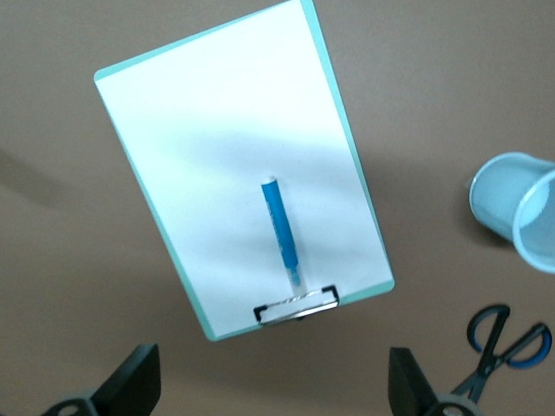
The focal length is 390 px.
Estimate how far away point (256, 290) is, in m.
0.432
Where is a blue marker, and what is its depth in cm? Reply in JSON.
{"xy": [271, 187], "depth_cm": 39.1}
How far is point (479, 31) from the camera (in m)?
0.364
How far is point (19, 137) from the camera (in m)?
0.393
